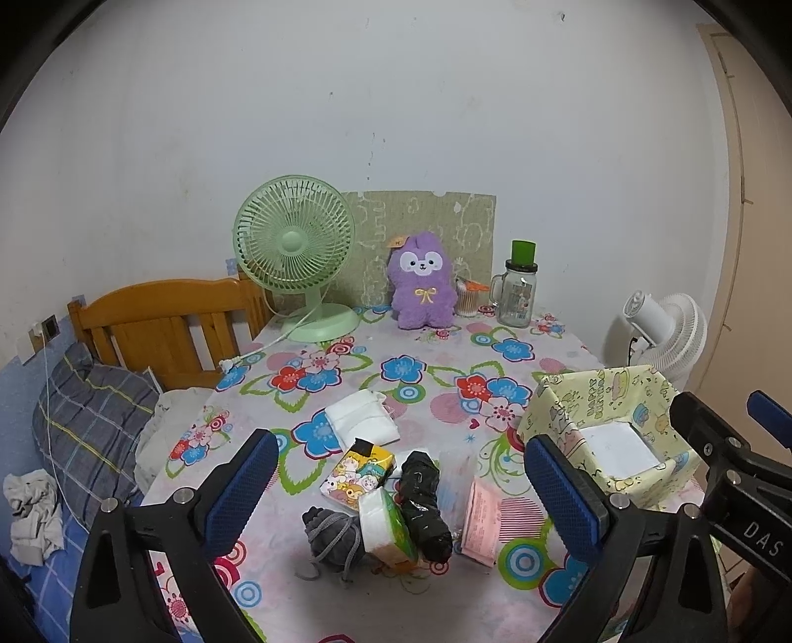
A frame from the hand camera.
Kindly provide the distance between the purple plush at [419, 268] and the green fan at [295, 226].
27.4 cm

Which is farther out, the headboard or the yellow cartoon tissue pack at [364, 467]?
the headboard

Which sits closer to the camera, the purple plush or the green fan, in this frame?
the green fan

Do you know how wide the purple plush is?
12.1 cm

